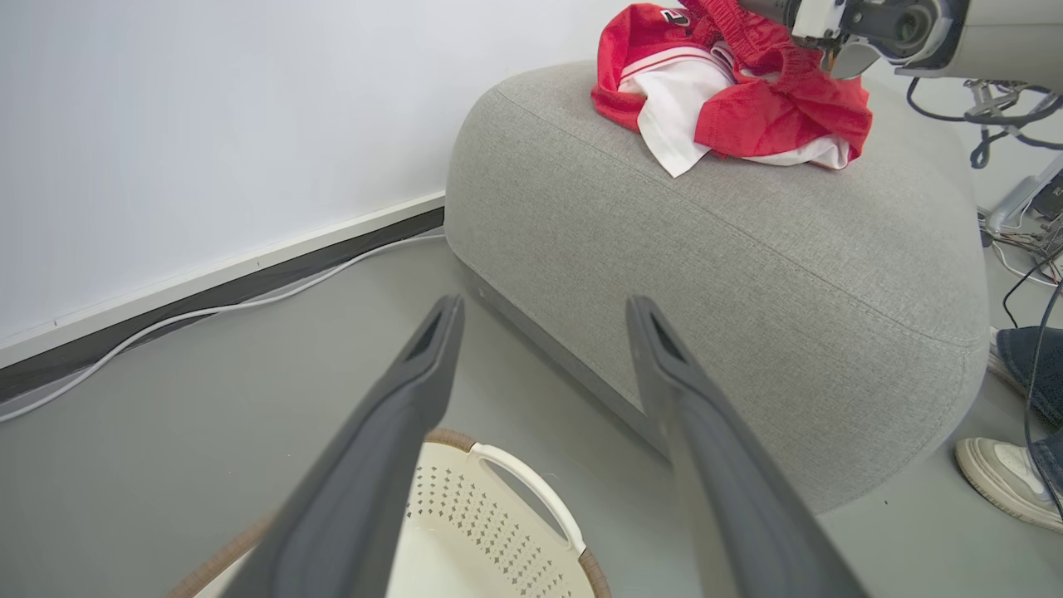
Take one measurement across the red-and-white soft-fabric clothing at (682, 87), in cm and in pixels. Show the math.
Physical size ≈ 19.2 cm
Endpoints: (592, 92), (844, 80)
Apparent size = √((844 − 592)² + (92 − 80)²) = 252 px
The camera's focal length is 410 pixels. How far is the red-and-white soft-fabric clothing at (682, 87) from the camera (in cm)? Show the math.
Distance = focal length × physical size / apparent size = 410 × 19.2 / 252 = 31.2 cm
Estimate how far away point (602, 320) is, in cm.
38.9
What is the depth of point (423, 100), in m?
0.547
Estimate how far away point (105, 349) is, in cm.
40.8
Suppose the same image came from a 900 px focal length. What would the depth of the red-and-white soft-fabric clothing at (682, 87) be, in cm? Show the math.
Distance = focal length × physical size / apparent size = 900 × 19.2 / 252 = 68.6 cm
